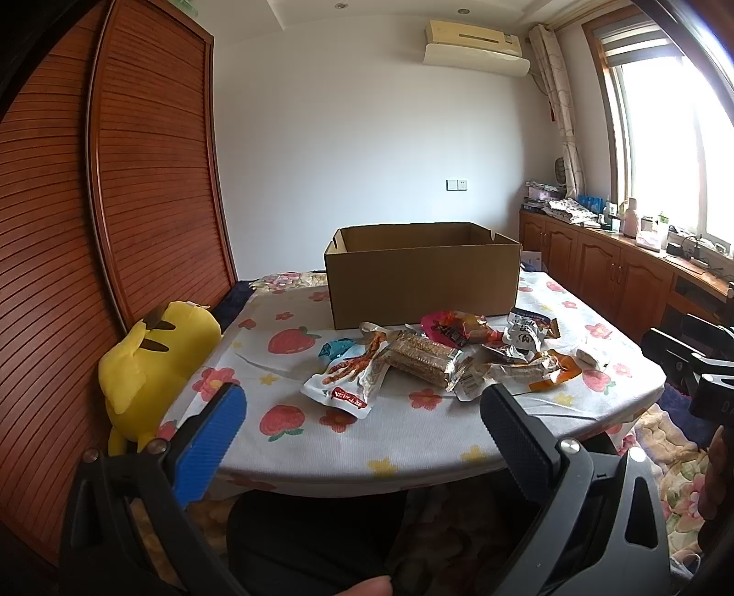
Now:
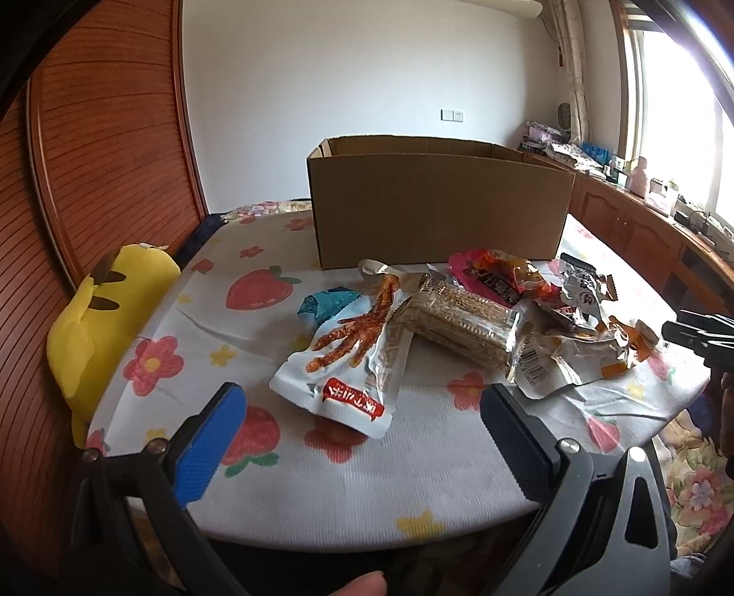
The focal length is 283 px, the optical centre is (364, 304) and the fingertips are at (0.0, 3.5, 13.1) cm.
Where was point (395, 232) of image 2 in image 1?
[385, 303]
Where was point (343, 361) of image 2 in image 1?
[344, 378]
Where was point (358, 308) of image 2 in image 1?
[357, 352]
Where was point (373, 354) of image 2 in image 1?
[362, 376]
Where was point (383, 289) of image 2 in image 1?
[374, 340]
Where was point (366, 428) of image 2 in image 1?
[356, 413]
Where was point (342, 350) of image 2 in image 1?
[344, 373]
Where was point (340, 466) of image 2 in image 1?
[339, 434]
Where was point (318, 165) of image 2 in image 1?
[332, 259]
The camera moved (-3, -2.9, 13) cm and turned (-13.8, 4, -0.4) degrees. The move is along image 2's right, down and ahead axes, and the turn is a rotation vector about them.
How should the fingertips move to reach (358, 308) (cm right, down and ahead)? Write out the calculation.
In image 1: (357, 352)
Lens distortion: small
Without the rotation = (357, 352) rotated by (13.8, -4, 0.4) degrees = (337, 283)
Disparity in y = 283 - 308 = -25 px
Pixels from centre = 283 - 304 = -21 px
Depth = (focal length * move down - pixels from centre * move ahead) / disparity = (283 * (-2.9) - (-21) * 13) / (-25) = (-820.7 - (-273)) / (-25) = -547.7 / (-25) = 21.9 cm
Right of the camera = (x - centre x) * depth / focal length = (358 - 364) * 21.9 / 283 = -0.5 cm
Down from the camera = (y - centre y) * depth / focal length = (308 - 304) * 21.9 / 283 = 0.3 cm
From the fingertips = (right, down, depth) - fingertips = (-0.5, 0.3, 21.9) - (0.0, 3.5, 13.1) = (-0.5, -3.2, 8.8) cm
Is that point where the fingertips would close? no
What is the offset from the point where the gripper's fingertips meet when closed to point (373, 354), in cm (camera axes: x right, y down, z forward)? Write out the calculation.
In image 1: (362, 376)
Lens distortion: too large to triangulate
Depth ≈ 18.6 cm
Right of the camera = (x - centre x) * depth / focal length = (373 - 364) * 18.6 / 283 = 0.6 cm
Down from the camera = (y - centre y) * depth / focal length = (354 - 304) * 18.6 / 283 = 3.3 cm
From the fingertips = (right, down, depth) - fingertips = (0.6, 3.3, 18.6) - (0.0, 3.5, 13.1) = (0.6, -0.2, 5.5) cm
Is that point where the fingertips would close? no
